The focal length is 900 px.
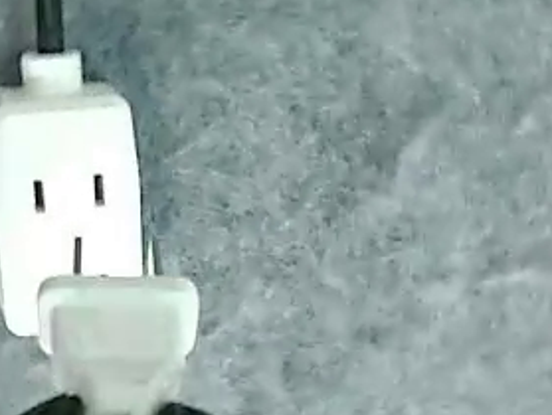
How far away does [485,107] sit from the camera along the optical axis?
0.768 feet

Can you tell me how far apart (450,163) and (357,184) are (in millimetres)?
25

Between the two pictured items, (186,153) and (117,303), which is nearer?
(117,303)

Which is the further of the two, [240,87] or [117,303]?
[240,87]

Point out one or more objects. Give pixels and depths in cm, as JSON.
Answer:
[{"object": "white outlet socket", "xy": [58, 184], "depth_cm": 19.5}, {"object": "white two-prong plug", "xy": [115, 336], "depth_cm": 12.7}]

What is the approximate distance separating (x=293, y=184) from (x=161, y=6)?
5.4cm

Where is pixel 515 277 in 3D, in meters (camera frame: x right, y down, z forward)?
(0.065, 0.019, 0.251)

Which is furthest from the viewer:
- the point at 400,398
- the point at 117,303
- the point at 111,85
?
the point at 400,398

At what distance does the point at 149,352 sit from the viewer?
0.127 meters

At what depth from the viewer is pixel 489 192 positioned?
24.2 cm

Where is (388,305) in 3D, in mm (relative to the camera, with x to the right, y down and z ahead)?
(30, 27, 244)

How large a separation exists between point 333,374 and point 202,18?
4.02 inches

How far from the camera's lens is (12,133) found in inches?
7.46

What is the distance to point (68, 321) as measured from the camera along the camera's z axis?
0.128 meters

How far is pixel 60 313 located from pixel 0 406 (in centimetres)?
10.9

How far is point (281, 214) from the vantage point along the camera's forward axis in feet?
0.749

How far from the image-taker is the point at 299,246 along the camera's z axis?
0.762ft

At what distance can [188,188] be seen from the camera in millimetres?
220
